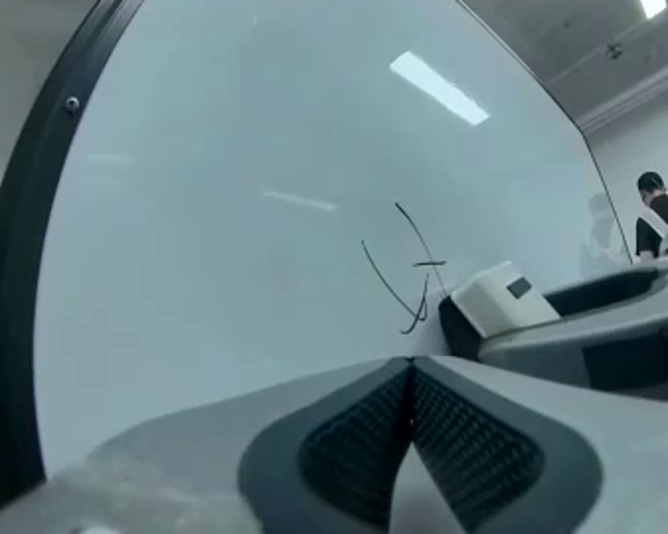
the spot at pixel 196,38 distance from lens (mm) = 119
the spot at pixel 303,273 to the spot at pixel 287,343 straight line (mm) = 27
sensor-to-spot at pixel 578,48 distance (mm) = 1119
